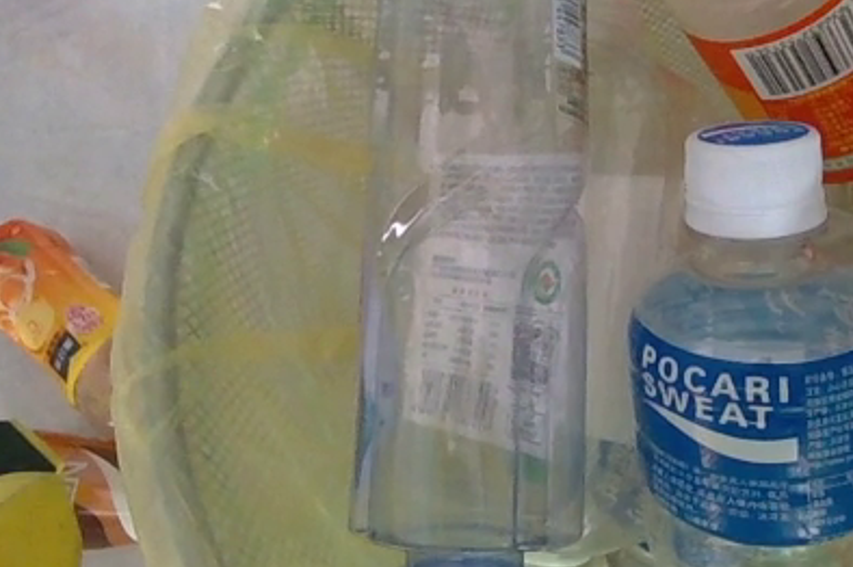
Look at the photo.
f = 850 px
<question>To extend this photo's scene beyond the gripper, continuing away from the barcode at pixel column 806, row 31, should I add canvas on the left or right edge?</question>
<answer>left</answer>
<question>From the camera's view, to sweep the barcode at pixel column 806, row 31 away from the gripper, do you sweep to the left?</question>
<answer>no</answer>
